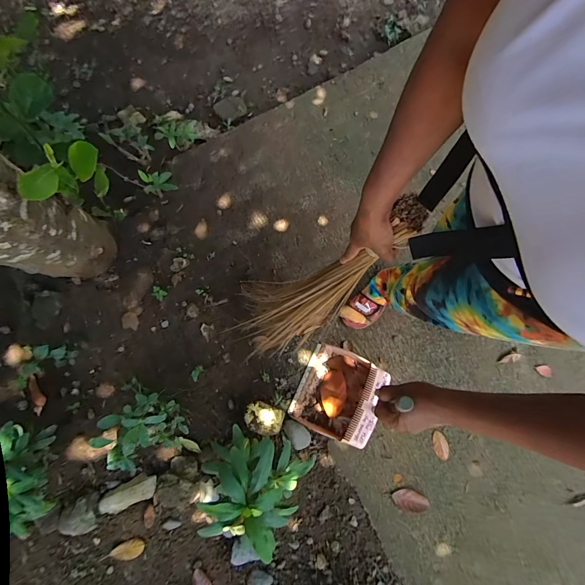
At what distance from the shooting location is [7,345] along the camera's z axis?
125.9 cm

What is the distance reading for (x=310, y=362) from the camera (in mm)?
1164

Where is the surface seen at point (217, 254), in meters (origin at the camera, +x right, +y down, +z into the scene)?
(-0.284, -0.145, 1.278)

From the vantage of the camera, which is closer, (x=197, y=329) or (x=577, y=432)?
(x=577, y=432)

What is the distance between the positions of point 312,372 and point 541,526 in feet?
2.760

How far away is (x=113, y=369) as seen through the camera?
1150mm

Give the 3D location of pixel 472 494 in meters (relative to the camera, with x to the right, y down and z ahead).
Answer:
(0.569, 0.638, 1.060)

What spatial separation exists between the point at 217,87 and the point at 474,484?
1.933 m

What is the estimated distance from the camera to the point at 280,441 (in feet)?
3.549

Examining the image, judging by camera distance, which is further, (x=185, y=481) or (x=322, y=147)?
(x=322, y=147)

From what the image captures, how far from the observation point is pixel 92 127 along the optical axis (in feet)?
5.221

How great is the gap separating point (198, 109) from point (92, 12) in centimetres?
91.6

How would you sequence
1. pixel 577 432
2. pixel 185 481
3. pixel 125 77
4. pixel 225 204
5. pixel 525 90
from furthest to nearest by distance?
pixel 125 77 → pixel 225 204 → pixel 185 481 → pixel 577 432 → pixel 525 90

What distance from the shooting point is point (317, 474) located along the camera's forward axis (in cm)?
108.1

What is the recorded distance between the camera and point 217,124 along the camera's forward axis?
5.053 feet

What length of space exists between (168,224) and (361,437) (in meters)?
1.039

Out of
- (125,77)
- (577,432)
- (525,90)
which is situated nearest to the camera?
(525,90)

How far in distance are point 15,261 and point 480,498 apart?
1.473 metres

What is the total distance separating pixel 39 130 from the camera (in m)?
1.330

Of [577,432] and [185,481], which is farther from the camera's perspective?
[185,481]

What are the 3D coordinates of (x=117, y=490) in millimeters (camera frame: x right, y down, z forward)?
(-542, 614, 1042)

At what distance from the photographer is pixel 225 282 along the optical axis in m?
1.241

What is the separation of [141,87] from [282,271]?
123.3 centimetres
